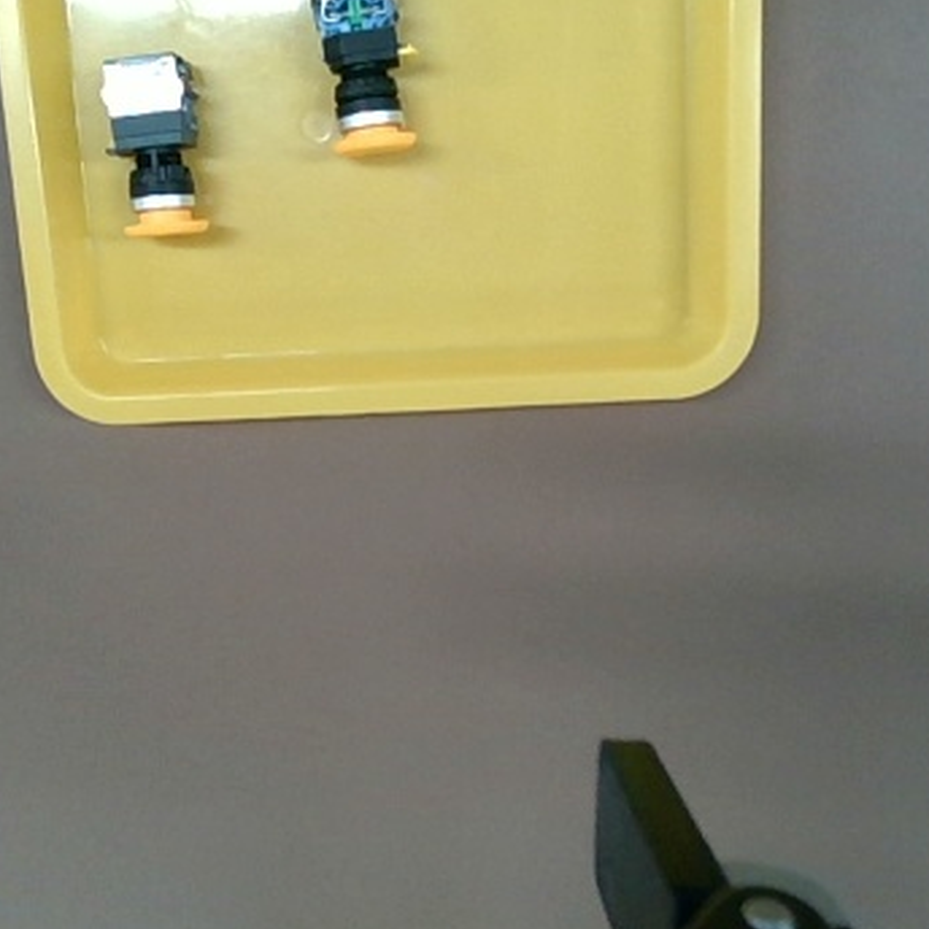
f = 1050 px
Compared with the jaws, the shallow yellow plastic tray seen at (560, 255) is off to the right.
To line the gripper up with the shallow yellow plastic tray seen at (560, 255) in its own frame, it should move 104 mm to the right and 81 mm up.
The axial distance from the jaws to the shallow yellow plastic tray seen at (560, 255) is 345 mm.
